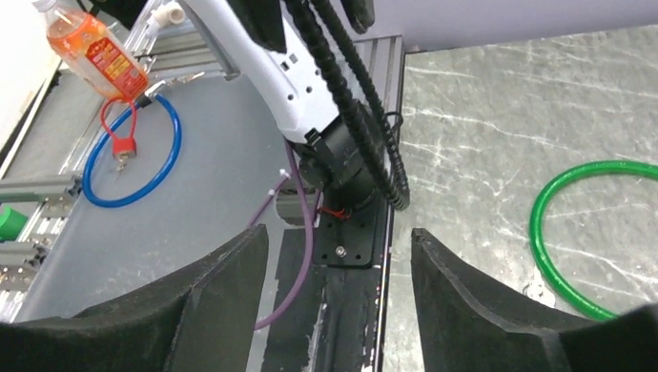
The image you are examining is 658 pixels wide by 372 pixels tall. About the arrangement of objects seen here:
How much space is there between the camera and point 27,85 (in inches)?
100.11

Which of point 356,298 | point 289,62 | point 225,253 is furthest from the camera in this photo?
point 356,298

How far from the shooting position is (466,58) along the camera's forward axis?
0.598 meters

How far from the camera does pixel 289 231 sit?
51.8 cm

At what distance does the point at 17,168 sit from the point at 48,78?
0.711 meters

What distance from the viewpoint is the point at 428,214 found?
479mm

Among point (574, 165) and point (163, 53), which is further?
point (163, 53)

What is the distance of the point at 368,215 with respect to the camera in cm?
48.9

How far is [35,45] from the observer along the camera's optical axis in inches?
103.25

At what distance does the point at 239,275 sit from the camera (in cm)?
11.2

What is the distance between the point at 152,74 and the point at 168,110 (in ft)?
0.540

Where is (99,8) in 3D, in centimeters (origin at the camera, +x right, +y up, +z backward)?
(-65.8, 51.2, -121.9)

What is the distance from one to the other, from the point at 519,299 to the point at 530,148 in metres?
0.457

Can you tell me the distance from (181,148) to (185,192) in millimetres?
92

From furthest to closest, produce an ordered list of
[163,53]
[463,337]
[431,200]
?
[163,53] > [431,200] > [463,337]

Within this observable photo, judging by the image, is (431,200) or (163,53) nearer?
(431,200)

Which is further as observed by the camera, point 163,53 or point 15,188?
point 163,53

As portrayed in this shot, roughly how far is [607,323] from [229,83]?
2.439 ft

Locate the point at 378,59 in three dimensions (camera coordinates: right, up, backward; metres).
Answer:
(0.078, 0.199, -0.650)

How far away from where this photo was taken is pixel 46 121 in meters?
2.430

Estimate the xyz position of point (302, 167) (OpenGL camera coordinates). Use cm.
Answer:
(-2.6, 1.9, -42.8)

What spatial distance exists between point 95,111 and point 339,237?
58.9cm

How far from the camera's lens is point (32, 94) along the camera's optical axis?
100.88 inches
